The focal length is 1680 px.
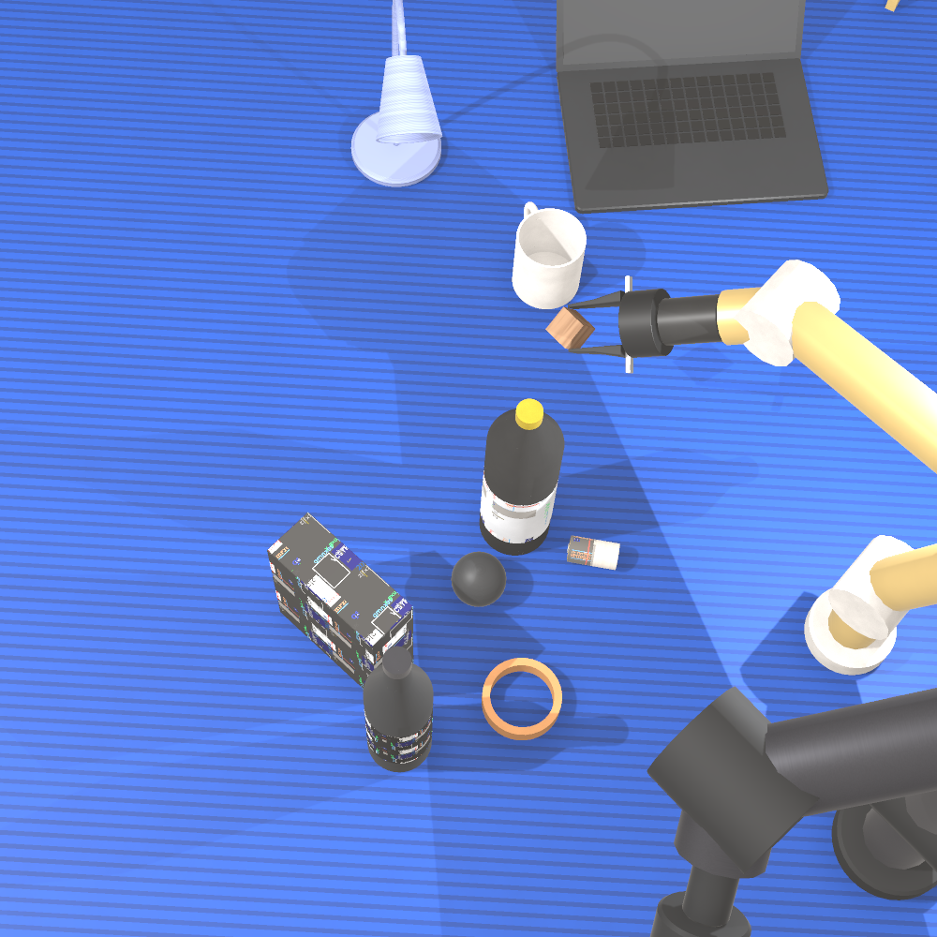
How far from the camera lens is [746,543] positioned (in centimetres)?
209.3

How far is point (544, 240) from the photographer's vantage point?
2232mm

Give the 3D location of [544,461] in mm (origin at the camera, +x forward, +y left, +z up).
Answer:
(1859, -85, 8)

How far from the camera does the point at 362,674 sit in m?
1.946

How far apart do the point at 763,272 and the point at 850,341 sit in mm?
520

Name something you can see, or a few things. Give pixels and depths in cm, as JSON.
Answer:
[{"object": "bottle", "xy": [520, 479], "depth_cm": 187.0}, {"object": "box", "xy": [338, 599], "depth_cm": 183.2}]

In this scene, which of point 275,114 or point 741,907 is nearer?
point 741,907

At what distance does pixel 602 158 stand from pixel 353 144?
1.130 feet

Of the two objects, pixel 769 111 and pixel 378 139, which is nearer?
pixel 378 139

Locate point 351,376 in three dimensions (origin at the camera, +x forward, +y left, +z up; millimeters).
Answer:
(2175, 151, 120)

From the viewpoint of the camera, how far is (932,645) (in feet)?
6.705

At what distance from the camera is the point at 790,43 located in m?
2.385

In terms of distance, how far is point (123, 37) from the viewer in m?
2.394

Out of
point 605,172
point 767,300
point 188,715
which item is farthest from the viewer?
point 605,172

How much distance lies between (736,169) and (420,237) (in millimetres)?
450

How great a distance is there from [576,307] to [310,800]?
2.142 ft

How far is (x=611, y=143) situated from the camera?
2.326 m

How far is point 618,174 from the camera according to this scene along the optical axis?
7.562 ft
